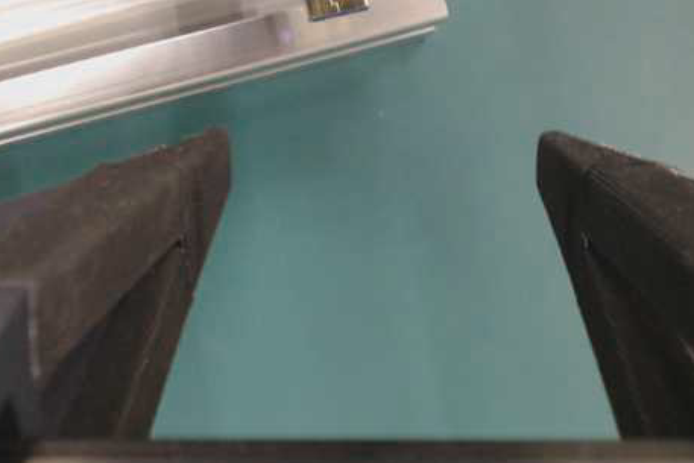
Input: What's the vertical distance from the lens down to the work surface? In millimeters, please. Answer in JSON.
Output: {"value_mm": 238}
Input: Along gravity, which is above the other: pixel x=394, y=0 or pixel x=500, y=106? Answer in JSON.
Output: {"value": "pixel x=394, y=0"}
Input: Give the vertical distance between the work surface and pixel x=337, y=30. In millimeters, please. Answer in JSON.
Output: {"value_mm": 25}
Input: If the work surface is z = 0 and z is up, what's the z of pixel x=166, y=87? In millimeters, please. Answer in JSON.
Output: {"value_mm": 26}
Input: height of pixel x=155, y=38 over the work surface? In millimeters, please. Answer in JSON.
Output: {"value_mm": 24}
